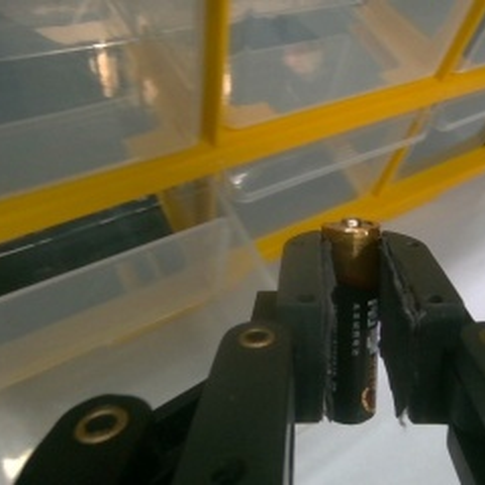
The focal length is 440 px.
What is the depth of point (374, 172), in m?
0.271
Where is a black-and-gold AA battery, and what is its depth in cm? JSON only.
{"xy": [352, 235], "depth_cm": 8.9}
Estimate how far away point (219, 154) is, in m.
0.165
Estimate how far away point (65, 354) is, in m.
0.199
